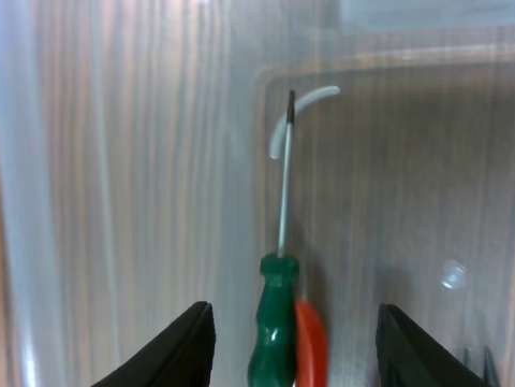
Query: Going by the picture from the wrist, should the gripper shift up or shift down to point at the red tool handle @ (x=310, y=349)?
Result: down
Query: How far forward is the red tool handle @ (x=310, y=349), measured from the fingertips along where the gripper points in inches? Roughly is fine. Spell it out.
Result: one inch
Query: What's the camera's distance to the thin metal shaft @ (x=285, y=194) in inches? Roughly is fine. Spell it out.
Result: six inches
